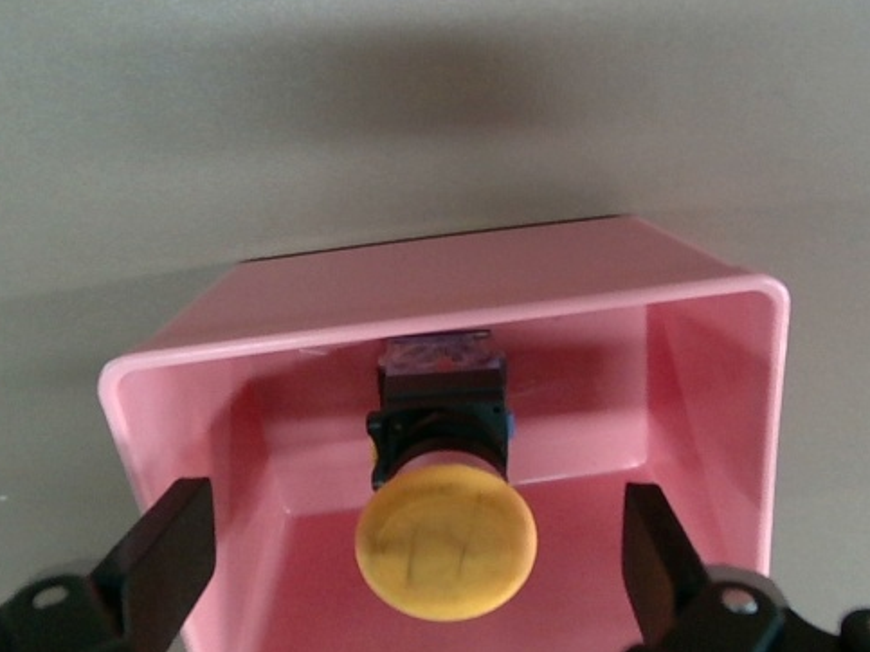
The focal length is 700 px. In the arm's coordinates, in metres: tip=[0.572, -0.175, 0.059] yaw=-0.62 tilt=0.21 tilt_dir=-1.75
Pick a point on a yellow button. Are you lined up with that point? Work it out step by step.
Yellow button: at (447, 537)
Spot straight below the gripper: (425, 499)
Offset right in the image ≈ 0.004 m
Offset up in the image ≈ 0.004 m
Image right, in the arm's axes = (cos(yaw), sin(yaw)) = (cos(-0.62), sin(-0.62)) = (0.814, -0.581)
Image up, in the arm's axes = (-sin(yaw), cos(yaw)) = (0.581, 0.814)
Move = offset right · image right + offset up · image up = 0.004 · (0.814, -0.581) + 0.004 · (0.581, 0.814) = (0.006, 0.001) m
Target = tip + move = (0.572, -0.175) + (0.006, 0.001) = (0.578, -0.174) m
Length of the move = √(0.006² + 0.001²) = 0.006 m
Lined up (within 0.02 m)? 0.006 < 0.02, so yes
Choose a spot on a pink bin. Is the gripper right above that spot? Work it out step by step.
Pink bin: at (739, 352)
Spot straight below the gripper: (425, 499)
Offset right in the image ≈ 0.076 m
Offset up in the image ≈ 0.031 m
Image right, in the arm's axes = (cos(yaw), sin(yaw)) = (cos(-0.62), sin(-0.62)) = (0.814, -0.581)
Image up, in the arm's axes = (-sin(yaw), cos(yaw)) = (0.581, 0.814)
Move = offset right · image right + offset up · image up = 0.076 · (0.814, -0.581) + 0.031 · (0.581, 0.814) = (0.080, -0.019) m
Target = tip + move = (0.572, -0.175) + (0.080, -0.019) = (0.652, -0.194) m
Length of the move = √(0.080² + (-0.019)²) = 0.082 m
Lined up (within 0.02 m)? 0.082 ≥ 0.02, so no
